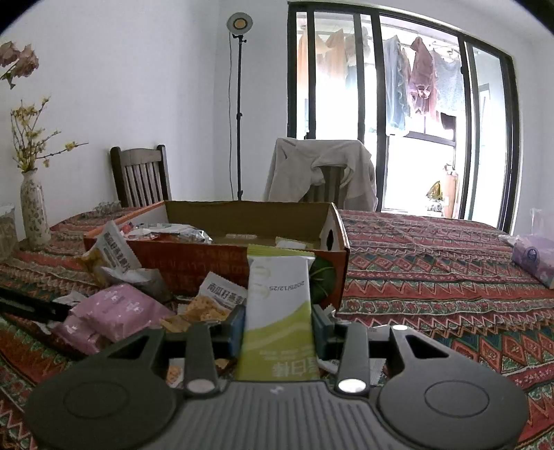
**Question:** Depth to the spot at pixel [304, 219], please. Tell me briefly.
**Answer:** The spot at pixel [304, 219] lies at roughly 0.45 metres from the camera.

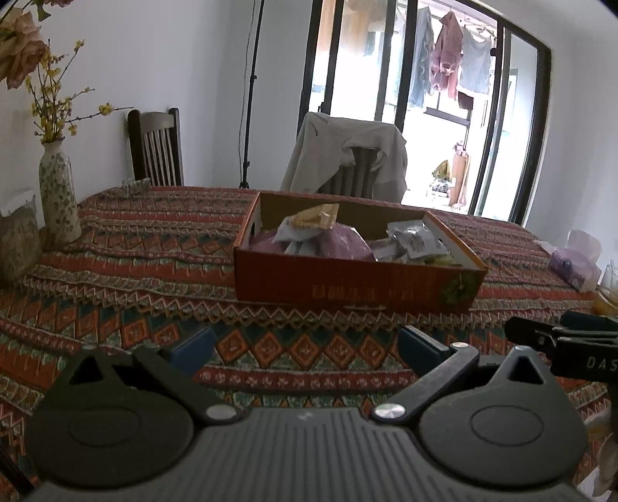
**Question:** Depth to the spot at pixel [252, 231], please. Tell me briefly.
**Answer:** The spot at pixel [252, 231] lies at roughly 0.43 metres from the camera.

